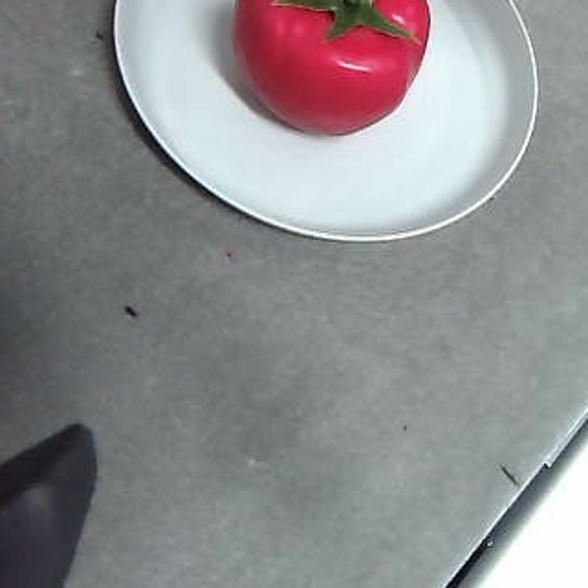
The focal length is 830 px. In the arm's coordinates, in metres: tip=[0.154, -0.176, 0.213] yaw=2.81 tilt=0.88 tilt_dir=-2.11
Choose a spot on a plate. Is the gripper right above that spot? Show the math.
Plate: pixel (174, 41)
Where the gripper would land: (274, 586)
Gap right in the picture ≈ -0.060 m
Gap up in the picture ≈ 0.214 m
Picture right, in the arm's axes = (cos(yaw), sin(yaw)) = (cos(2.81), sin(2.81)) = (-0.946, 0.326)
Picture up, in the arm's axes = (-sin(yaw), cos(yaw)) = (-0.326, -0.946)
Move = gap right × picture right + gap up × picture up = -0.060 × (-0.946, 0.326) + 0.214 × (-0.326, -0.946) = (-0.013, -0.222) m
New position = tip + move = (0.154, -0.176) + (-0.013, -0.222) = (0.141, -0.398) m
Length of the move = √((-0.013)² + (-0.222)²) = 0.222 m
Lined up (within 0.02 m)? 0.222 ≥ 0.02, so no
